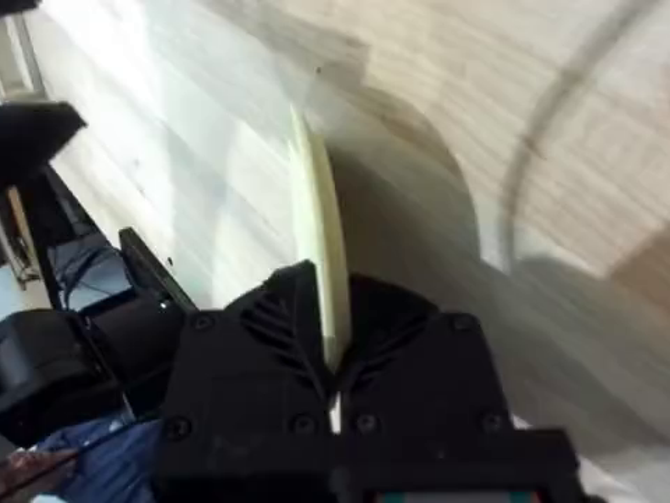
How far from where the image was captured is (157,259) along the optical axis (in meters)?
0.448

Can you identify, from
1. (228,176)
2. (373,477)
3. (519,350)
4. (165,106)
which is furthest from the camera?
(165,106)

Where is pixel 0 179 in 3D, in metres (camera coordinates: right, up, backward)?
(-0.096, 0.021, -0.145)

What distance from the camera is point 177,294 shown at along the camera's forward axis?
0.425 meters

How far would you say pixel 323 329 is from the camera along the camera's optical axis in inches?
5.74

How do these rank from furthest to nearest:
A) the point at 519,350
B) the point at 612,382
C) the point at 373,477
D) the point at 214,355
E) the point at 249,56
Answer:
the point at 249,56 > the point at 519,350 > the point at 612,382 > the point at 214,355 > the point at 373,477

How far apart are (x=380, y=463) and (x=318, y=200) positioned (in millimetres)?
86

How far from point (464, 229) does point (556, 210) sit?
35mm

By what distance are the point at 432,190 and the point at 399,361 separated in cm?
7.0

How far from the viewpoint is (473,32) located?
146 mm

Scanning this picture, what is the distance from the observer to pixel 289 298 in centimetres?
15.7

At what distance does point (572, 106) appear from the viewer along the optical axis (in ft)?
0.438

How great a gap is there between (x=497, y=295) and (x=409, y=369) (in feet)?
0.199

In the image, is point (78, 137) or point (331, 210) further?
point (78, 137)

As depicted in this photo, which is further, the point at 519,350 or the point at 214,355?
the point at 519,350

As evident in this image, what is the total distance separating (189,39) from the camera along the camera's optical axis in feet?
0.870

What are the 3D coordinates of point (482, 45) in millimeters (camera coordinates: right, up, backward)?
(42, 59, -146)

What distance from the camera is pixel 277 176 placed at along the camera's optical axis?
25.1 cm

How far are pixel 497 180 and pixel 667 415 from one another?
83mm

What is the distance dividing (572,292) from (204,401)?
0.362ft

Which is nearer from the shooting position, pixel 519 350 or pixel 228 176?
pixel 519 350

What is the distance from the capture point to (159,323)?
41.1 centimetres

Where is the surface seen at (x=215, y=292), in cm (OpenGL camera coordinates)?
(-8.7, -3.0, -37.1)
